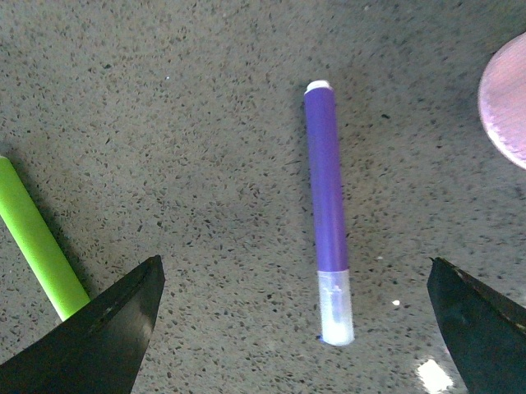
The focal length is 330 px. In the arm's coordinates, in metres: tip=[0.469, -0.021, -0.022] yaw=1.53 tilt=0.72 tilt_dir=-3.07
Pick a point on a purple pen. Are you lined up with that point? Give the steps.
Purple pen: pixel (320, 107)
Spot straight below the gripper: (289, 268)
Gap right in the image ≈ 0.015 m
Gap up in the image ≈ 0.081 m
Image right, in the arm's axes = (cos(yaw), sin(yaw)) = (cos(1.53), sin(1.53)) = (0.041, 0.999)
Image up, in the arm's axes = (-sin(yaw), cos(yaw)) = (-0.999, 0.041)
Move = gap right × image right + gap up × image up = 0.015 × (0.041, 0.999) + 0.081 × (-0.999, 0.041) = (-0.080, 0.018) m
Target = tip + move = (0.469, -0.021) + (-0.080, 0.018) = (0.389, -0.003) m
Distance to move = √((-0.080)² + 0.018²) = 0.082 m
Lined up (within 0.02 m)? 0.082 ≥ 0.02, so no
